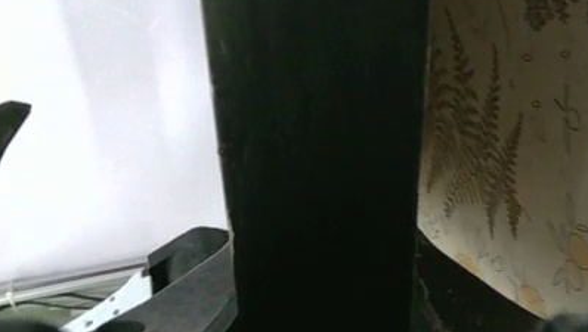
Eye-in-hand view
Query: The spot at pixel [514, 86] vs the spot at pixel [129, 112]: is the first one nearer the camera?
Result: Yes.
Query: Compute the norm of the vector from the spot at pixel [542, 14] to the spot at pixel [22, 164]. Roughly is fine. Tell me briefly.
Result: ~717 mm
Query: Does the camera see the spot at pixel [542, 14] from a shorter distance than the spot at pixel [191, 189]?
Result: Yes.
